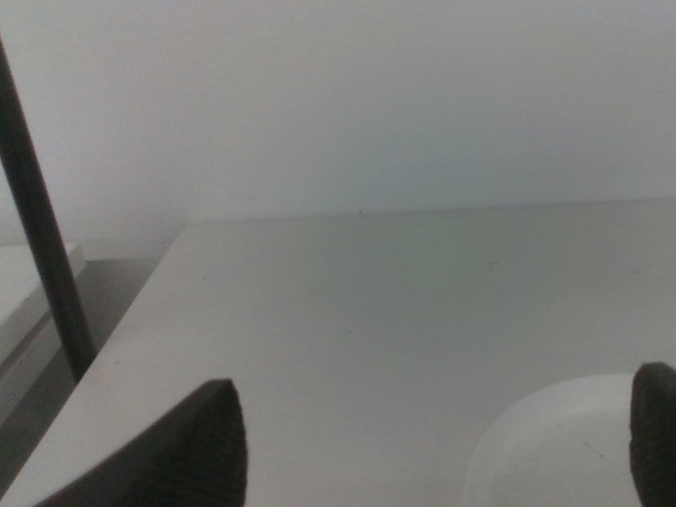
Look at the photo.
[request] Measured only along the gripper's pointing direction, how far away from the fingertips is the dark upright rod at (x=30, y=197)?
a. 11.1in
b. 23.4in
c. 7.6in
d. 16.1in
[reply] a
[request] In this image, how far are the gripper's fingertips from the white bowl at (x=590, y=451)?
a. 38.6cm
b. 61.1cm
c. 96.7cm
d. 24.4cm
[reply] d
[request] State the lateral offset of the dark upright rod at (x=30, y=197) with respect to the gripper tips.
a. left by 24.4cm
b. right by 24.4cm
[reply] a
